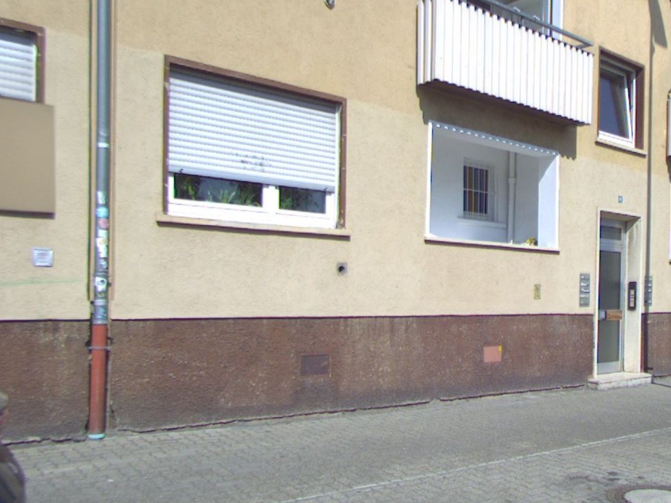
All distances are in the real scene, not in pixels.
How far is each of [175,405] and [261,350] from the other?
975 mm

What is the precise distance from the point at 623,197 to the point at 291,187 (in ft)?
19.2

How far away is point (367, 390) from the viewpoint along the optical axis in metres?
7.85

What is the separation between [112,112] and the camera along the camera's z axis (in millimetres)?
6463

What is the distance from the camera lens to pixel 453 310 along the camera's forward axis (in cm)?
863

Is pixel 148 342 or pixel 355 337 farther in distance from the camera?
pixel 355 337

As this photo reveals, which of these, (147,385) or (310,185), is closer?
(147,385)

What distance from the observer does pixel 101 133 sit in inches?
254

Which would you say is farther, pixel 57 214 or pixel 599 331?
pixel 599 331

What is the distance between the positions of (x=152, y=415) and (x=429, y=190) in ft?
12.9

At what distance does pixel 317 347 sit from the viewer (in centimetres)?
756

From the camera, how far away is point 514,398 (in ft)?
28.7

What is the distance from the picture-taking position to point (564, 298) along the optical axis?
988 cm

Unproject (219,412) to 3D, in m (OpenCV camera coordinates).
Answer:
(-1.08, 1.47, 6.88)

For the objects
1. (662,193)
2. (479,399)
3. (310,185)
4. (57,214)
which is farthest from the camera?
(662,193)

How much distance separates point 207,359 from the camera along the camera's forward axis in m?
6.84

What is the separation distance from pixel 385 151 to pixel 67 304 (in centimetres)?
365

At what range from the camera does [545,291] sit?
9648mm

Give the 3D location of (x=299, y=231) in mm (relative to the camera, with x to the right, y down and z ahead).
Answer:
(-350, -188, 7445)

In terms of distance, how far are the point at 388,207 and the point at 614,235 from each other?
554 centimetres

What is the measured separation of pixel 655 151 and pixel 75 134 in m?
9.02

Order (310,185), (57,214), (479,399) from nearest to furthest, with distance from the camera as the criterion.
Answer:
1. (57,214)
2. (310,185)
3. (479,399)

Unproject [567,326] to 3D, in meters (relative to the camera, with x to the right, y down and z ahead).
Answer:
(3.39, 1.05, 9.93)
